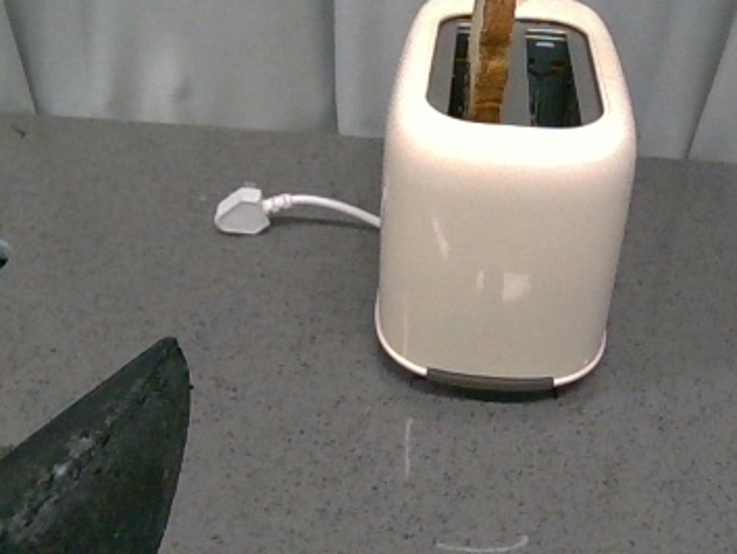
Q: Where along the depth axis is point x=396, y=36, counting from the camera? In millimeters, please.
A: ~669 millimeters
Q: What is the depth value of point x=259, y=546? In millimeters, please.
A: ~407 millimeters
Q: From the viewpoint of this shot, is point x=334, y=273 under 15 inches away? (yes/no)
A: no
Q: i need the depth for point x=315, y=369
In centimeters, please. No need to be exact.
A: ~50 centimeters
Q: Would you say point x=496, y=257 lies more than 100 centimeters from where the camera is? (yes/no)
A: no
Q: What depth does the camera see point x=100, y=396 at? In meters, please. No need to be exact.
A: ~0.09 meters
